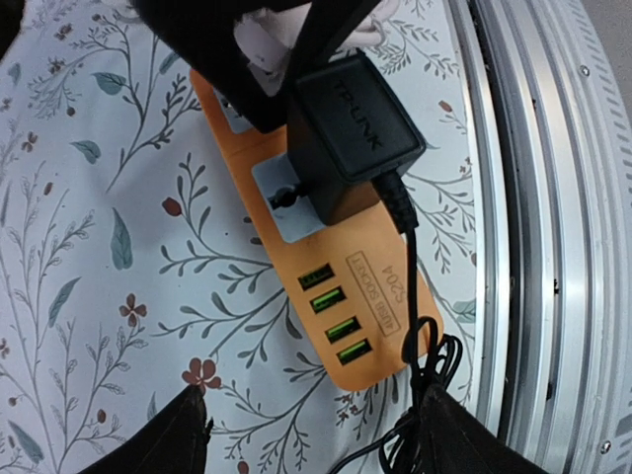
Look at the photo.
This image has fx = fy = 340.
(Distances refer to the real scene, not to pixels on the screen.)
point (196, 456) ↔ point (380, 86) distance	11.7 cm
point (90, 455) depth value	12.7 cm
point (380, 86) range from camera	8.2 cm
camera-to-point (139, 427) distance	13.4 cm
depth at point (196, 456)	7.9 cm
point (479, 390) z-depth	14.6 cm
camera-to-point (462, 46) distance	18.4 cm
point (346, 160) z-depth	7.8 cm
